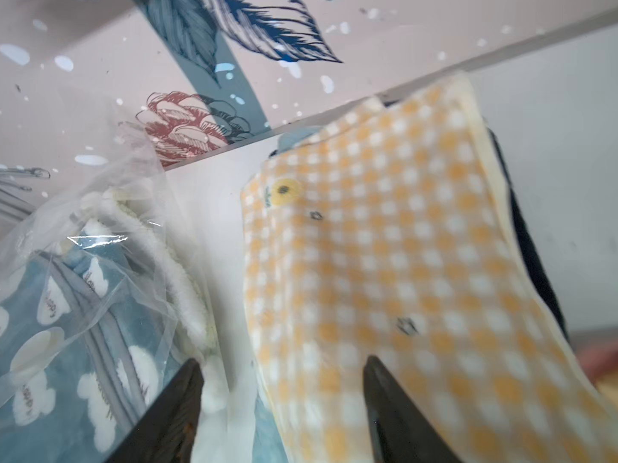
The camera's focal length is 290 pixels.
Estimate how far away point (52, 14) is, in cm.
37.1
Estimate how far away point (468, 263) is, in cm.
20.6
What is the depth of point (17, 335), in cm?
37.1
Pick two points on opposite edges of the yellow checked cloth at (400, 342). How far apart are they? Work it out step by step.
Actual size ≈ 19.7 cm
Opposite edges: (271, 409), (528, 276)
Size in pixels = sqrt((528 - 271)^2 + (409 - 276)^2) = 289 px
